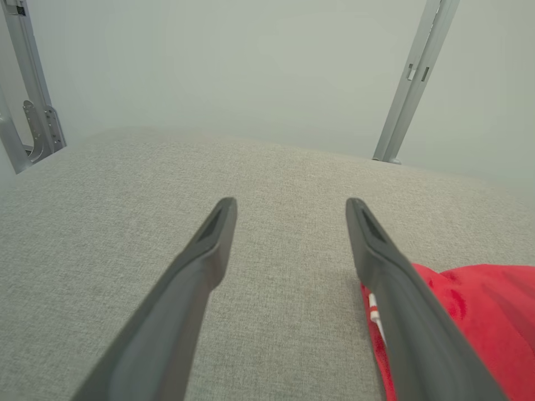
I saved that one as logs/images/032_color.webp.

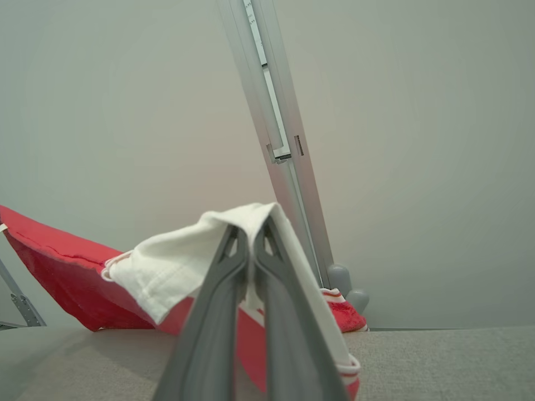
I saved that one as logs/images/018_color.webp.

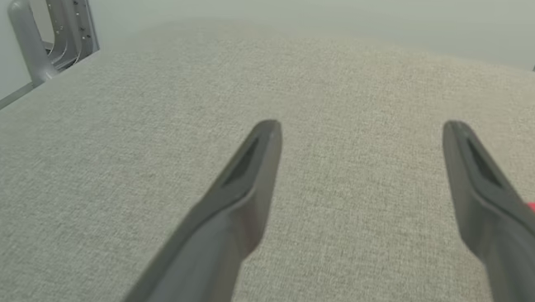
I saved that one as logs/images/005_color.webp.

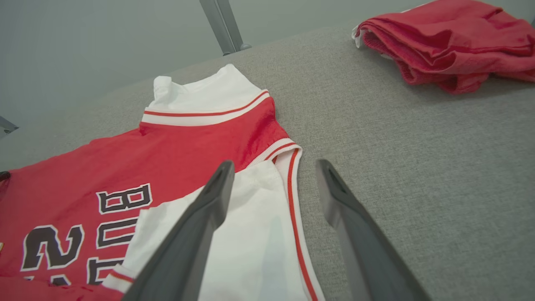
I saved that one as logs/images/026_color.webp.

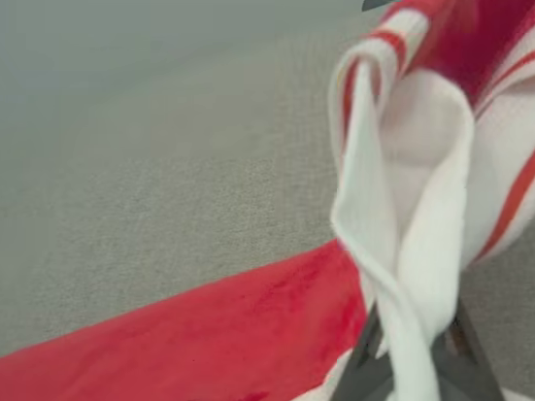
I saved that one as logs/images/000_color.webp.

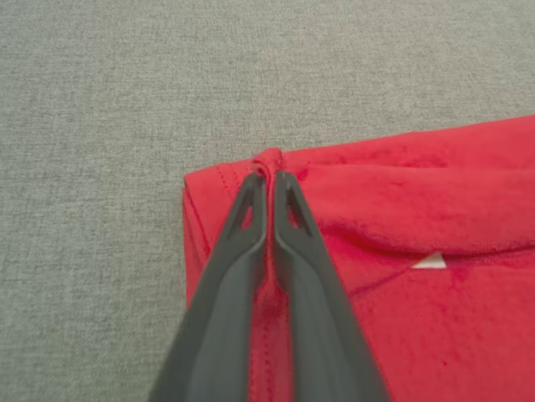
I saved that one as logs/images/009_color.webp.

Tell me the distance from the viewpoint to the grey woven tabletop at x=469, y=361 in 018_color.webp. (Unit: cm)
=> Looks like 19.1 cm.
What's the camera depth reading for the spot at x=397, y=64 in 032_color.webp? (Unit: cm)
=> Close to 60.6 cm.
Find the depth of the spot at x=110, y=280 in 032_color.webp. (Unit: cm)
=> I'd estimate 21.2 cm.
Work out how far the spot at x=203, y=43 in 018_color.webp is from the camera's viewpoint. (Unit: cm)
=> The camera is 41.2 cm from the spot at x=203, y=43 in 018_color.webp.
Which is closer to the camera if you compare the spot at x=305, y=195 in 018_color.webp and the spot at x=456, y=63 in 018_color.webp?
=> The spot at x=456, y=63 in 018_color.webp is nearer the lens.
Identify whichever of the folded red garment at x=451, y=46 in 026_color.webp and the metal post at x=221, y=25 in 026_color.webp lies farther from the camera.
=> It would be the metal post.
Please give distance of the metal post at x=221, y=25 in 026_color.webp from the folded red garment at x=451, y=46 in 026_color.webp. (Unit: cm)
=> About 55.2 cm.
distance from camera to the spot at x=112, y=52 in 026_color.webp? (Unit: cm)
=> The camera is 59.3 cm from the spot at x=112, y=52 in 026_color.webp.
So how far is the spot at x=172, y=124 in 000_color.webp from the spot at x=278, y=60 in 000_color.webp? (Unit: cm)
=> The distance is about 9.0 cm.
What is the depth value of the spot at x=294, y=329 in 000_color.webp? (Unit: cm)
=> Approximately 19.0 cm.
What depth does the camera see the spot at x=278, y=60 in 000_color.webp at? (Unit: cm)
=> Approximately 37.3 cm.
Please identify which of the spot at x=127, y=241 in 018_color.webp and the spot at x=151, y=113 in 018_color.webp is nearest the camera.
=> The spot at x=151, y=113 in 018_color.webp is nearer the lens.
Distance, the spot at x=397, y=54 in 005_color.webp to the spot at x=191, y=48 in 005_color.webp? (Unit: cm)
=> Estimated: 21.0 cm.
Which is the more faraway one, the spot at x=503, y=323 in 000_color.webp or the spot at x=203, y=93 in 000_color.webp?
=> The spot at x=203, y=93 in 000_color.webp is more distant.
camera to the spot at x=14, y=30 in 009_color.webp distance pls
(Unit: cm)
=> Maybe 17.1 cm.
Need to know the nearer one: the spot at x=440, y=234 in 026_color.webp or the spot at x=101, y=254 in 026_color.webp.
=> The spot at x=440, y=234 in 026_color.webp is nearer.
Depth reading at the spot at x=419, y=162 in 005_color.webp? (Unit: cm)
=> 27.2 cm, roughly.
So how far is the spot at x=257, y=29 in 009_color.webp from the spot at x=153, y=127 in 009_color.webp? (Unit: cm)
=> Close to 8.3 cm.
